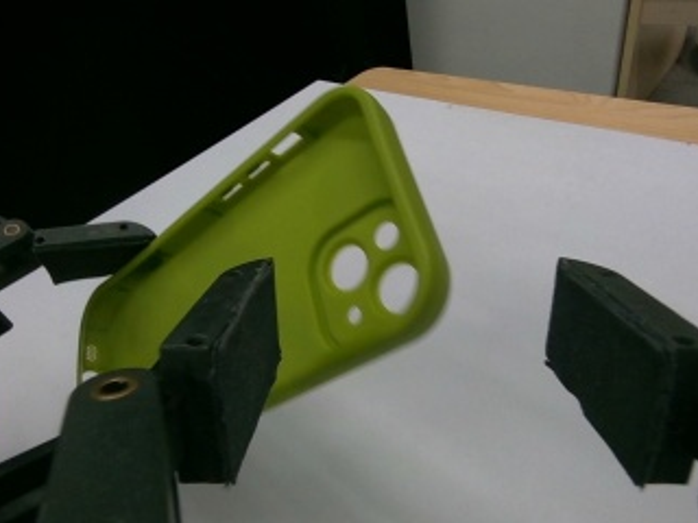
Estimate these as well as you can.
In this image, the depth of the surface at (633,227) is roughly 29 centimetres.
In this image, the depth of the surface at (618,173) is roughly 33 centimetres.
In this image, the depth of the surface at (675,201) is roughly 30 centimetres.
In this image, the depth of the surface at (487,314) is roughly 27 centimetres.
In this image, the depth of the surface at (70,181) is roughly 106 centimetres.
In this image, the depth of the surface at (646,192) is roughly 31 centimetres.
